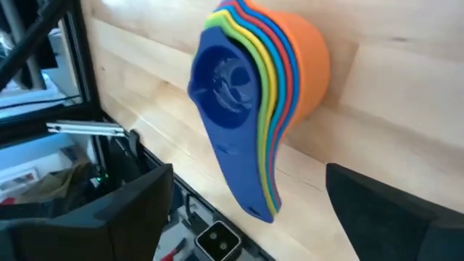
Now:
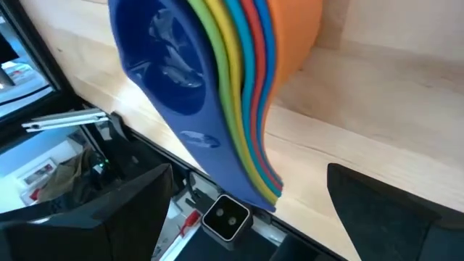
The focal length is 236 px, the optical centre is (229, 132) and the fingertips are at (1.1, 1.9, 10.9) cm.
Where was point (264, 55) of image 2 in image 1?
[291, 94]
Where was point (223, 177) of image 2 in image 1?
[239, 183]
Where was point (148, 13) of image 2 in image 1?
[220, 59]
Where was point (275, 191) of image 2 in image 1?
[276, 206]
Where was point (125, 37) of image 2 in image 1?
[198, 69]
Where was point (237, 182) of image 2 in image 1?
[250, 186]
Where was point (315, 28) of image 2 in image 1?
[324, 88]
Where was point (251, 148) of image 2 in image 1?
[267, 161]
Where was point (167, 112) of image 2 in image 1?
[211, 125]
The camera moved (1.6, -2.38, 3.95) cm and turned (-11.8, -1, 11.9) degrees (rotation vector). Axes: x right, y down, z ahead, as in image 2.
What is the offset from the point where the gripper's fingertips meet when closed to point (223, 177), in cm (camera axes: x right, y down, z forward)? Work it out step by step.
Same point in image 1: (239, 183)
Lens distortion: small
Without the rotation = (239, 183) rotated by (11.8, 1, -11.9) degrees = (248, 130)
Parallax in y = 130 − 177 = -47 px
Pixels from centre = 130 − 132 = -2 px
Depth = (focal length × move down − pixels from centre × move ahead) ÷ parallax = (236 × (-2.38) − (-2) × 3.95) ÷ (-47) = (-561.68 − (-7.9)) ÷ (-47) = -553.78 ÷ (-47) = 11.8 cm
Right of the camera = (x − centre x) × depth ÷ focal length = (223 − 229) × 11.8 ÷ 236 = -0.3 cm
Down from the camera = (y − centre y) × depth ÷ focal length = (177 − 132) × 11.8 ÷ 236 = 2.2 cm
Offset = (right, down, depth) − fingertips = (-0.3, 2.2, 11.8) − (1.1, 1.9, 10.9) = (-1.4, 0.3, 0.9) cm
Between the fingers? maybe
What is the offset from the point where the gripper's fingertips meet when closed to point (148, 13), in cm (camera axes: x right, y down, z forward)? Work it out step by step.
Same point in image 1: (220, 59)
Lens distortion: small
Without the rotation = (220, 59) rotated by (11.8, 1, -11.9) degrees = (202, 5)
Parallax in x = 202 − 148 = 54 px
Pixels from centre = 202 − 229 = -27 px
Depth = (focal length × move right − pixels from centre × move ahead) ÷ parallax = (236 × 1.6 − (-27) × 3.95) ÷ 54 = (377.6 − (-106.65)) ÷ 54 = 484.25 ÷ 54 = 9.0 cm
Right of the camera = (x − centre x) × depth ÷ focal length = (148 − 229) × 9.0 ÷ 236 = -3.1 cm
Down from the camera = (y − centre y) × depth ÷ focal length = (13 − 132) × 9.0 ÷ 236 = -4.5 cm
Offset = (right, down, depth) − fingertips = (-3.1, -4.5, 9.0) − (1.1, 1.9, 10.9) = (-4.2, -6.4, -1.9) cm
Between the fingers? no
